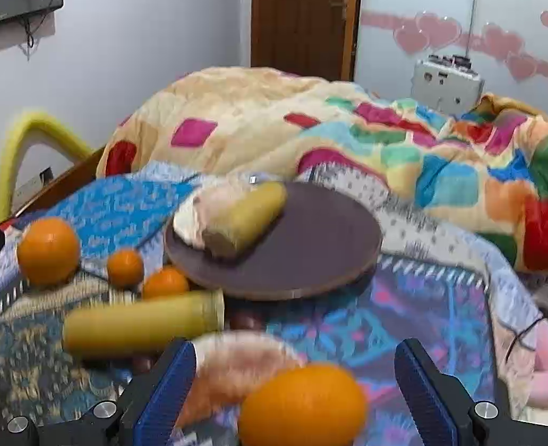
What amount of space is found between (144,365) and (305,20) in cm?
275.5

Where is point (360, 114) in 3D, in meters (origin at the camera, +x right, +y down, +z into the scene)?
(0.241, -0.316, 0.884)

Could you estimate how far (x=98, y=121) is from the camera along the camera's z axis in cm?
140.5

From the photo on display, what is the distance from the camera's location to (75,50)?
1.129 meters

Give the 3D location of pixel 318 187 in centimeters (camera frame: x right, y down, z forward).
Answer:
(4.9, -3.9, 36.2)

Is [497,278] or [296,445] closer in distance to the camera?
[296,445]

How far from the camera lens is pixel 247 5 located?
7.727 ft

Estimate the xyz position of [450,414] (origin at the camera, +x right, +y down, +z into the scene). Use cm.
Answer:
(4.3, 4.6, 6.1)

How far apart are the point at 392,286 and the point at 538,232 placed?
38.6cm

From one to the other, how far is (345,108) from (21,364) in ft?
2.924

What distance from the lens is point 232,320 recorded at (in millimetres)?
212

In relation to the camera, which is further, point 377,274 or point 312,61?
point 312,61

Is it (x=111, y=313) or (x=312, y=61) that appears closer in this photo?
(x=111, y=313)

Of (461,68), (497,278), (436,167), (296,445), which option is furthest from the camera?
(461,68)

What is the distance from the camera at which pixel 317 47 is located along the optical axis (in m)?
2.382

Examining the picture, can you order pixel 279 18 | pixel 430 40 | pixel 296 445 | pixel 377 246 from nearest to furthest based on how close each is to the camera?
pixel 296 445, pixel 377 246, pixel 430 40, pixel 279 18

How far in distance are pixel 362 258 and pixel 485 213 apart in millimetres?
342

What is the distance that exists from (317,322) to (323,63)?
2.627 m

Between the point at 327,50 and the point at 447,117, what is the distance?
1762 mm

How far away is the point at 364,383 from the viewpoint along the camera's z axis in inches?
7.12

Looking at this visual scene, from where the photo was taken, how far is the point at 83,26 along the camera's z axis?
43.95 inches

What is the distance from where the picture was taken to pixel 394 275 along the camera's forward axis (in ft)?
0.872

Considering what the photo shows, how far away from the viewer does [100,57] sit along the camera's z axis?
1285 millimetres
